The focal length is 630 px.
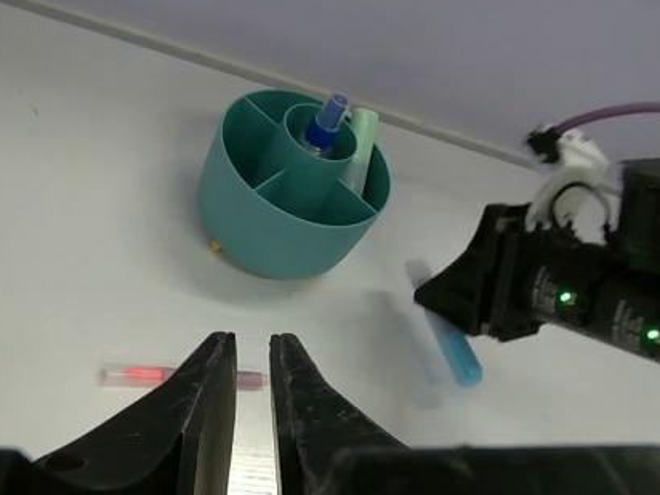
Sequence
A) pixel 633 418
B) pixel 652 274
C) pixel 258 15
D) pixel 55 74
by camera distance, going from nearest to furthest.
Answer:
pixel 652 274 → pixel 55 74 → pixel 633 418 → pixel 258 15

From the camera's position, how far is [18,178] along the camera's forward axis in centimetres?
48.3

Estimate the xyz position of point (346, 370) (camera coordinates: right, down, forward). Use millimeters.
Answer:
(13, 101, 512)

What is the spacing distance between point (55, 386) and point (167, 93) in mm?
331

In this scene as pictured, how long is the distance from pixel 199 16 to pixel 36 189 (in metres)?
0.29

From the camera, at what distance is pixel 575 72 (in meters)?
0.76

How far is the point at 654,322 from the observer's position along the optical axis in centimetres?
37.8

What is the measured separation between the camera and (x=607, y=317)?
0.40 m

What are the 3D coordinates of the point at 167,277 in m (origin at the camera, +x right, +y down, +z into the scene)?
(-0.130, 0.024, 0.490)

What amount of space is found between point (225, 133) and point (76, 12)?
27.8 cm

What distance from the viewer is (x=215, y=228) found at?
503 millimetres

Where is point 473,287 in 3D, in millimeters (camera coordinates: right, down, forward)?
(106, 30, 476)

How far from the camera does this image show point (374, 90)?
76.2 cm

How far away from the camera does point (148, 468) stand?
2.60 inches

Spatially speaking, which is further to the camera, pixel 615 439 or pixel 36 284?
pixel 615 439

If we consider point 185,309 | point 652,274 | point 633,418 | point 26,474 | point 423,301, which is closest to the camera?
point 26,474

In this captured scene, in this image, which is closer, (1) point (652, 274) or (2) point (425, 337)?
(1) point (652, 274)

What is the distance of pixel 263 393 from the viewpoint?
0.47 metres

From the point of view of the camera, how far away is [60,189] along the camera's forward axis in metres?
0.49

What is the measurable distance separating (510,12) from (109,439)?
70.8 centimetres

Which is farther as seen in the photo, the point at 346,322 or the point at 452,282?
the point at 346,322

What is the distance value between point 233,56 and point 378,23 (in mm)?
165

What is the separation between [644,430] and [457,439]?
0.23 metres
